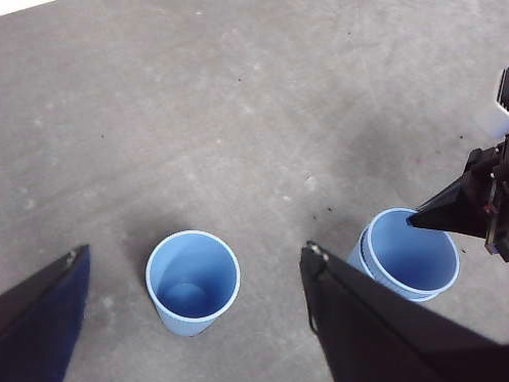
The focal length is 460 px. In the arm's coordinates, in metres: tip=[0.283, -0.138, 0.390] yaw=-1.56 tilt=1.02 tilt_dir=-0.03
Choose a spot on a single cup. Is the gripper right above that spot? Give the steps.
Single cup: at (192, 282)
Where the gripper would land: below the image
Gap right in the image ≈ 0.017 m
Gap up in the image ≈ 0.148 m
Image right, in the arm's axes = (cos(yaw), sin(yaw)) = (cos(-1.56), sin(-1.56)) = (0.011, -1.000)
Image up, in the arm's axes = (-sin(yaw), cos(yaw)) = (1.000, 0.011)
Move = gap right × image right + gap up × image up = 0.017 × (0.011, -1.000) + 0.148 × (1.000, 0.011) = (0.148, -0.015) m
Goal = tip + move = (0.283, -0.138) + (0.148, -0.015) = (0.431, -0.153) m
Distance to move = √(0.148² + (-0.015)²) = 0.149 m
Lined up (within 0.02 m)? 0.149 ≥ 0.02, so no
